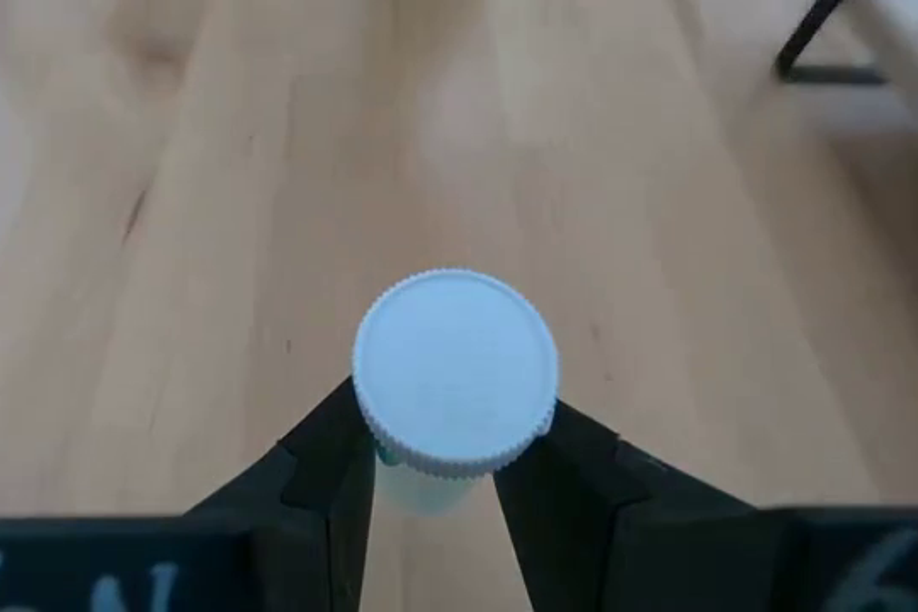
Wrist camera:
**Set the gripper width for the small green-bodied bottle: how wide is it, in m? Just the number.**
0.026

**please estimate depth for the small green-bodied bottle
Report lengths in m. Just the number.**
0.069

